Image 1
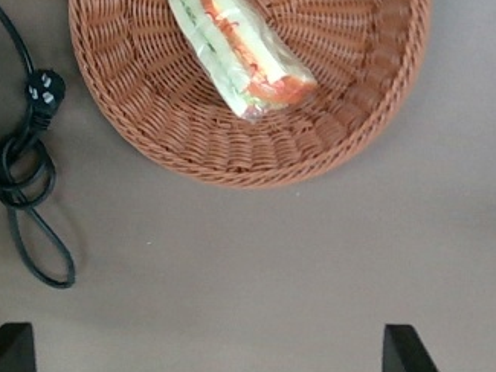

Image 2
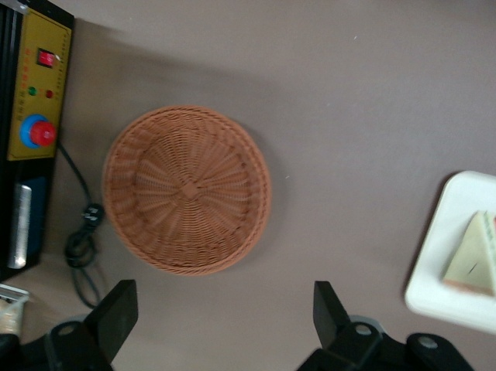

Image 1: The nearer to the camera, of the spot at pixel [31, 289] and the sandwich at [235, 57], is the sandwich at [235, 57].
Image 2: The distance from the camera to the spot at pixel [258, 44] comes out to 50.8cm.
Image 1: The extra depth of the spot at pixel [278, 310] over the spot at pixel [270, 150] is 9.7cm.
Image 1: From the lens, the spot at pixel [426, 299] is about 62.3cm away.
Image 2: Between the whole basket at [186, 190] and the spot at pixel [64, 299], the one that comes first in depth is the whole basket at [186, 190].
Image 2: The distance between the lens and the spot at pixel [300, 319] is 58.6cm.
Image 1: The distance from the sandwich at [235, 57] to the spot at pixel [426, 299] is 34.5cm.
